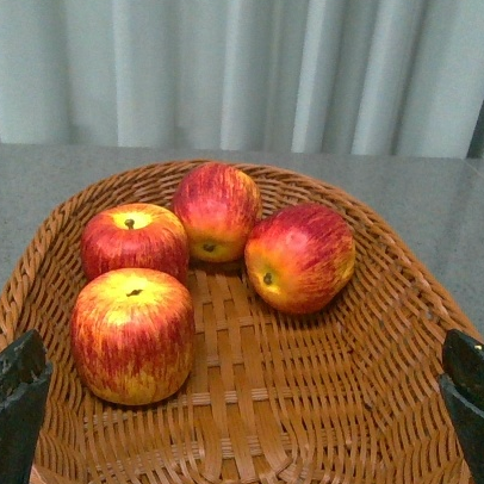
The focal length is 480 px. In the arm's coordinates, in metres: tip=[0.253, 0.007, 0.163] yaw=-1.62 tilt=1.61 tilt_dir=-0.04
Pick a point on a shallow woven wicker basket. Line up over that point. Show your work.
Shallow woven wicker basket: at (50, 243)
Where the gripper would land: below the picture
Error right in the picture ≈ -0.101 m
Error up in the picture ≈ 0.194 m
Picture right, in the arm's axes = (cos(yaw), sin(yaw)) = (cos(-1.62), sin(-1.62)) = (-0.049, -0.999)
Picture up, in the arm's axes = (-sin(yaw), cos(yaw)) = (0.999, -0.049)
Move = error right × picture right + error up × picture up = -0.101 × (-0.049, -0.999) + 0.194 × (0.999, -0.049) = (0.199, 0.091) m
Goal = tip + move = (0.253, 0.007) + (0.199, 0.091) = (0.452, 0.098) m
Length of the move = √(0.199² + 0.091²) = 0.219 m
Lined up to begin with (within 0.02 m)? 0.219 ≥ 0.02, so no
